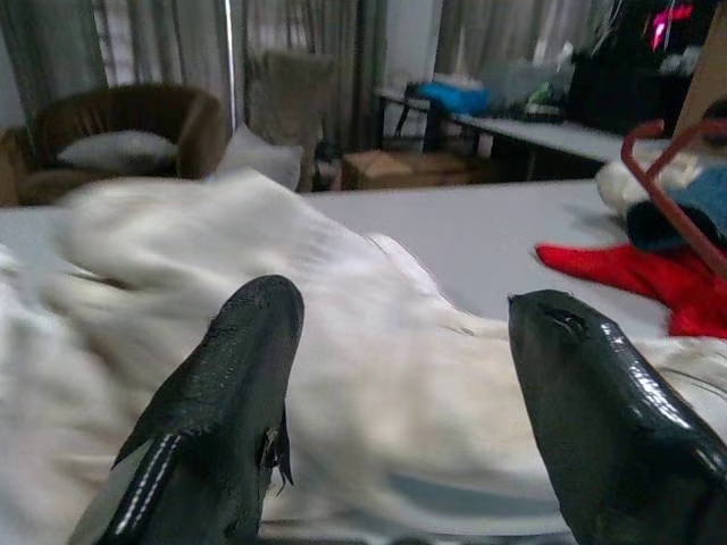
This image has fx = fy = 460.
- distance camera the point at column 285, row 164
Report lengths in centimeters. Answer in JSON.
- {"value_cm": 124.7}
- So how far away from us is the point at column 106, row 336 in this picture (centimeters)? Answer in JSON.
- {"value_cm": 16.9}
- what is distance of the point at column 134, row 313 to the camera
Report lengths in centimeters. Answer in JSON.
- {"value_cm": 16.8}
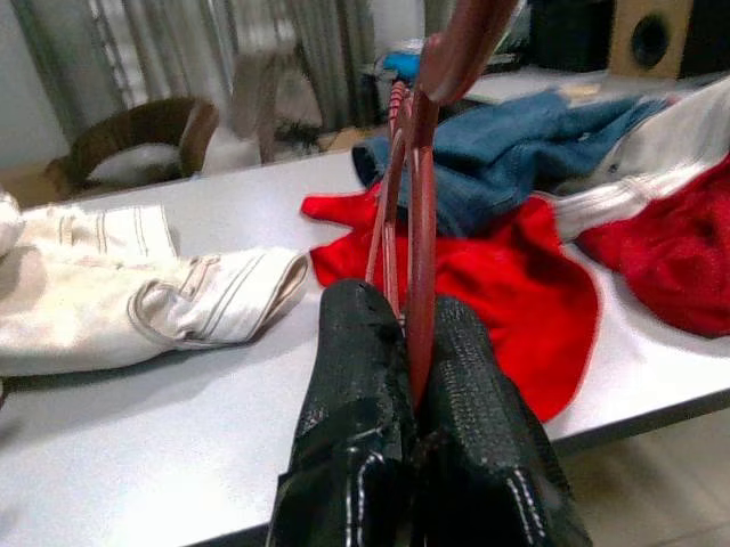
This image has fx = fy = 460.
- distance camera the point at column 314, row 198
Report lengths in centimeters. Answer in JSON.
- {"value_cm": 59.2}
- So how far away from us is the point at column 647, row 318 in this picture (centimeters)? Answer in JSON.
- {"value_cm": 31.2}
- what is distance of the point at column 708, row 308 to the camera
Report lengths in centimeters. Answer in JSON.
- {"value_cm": 28.6}
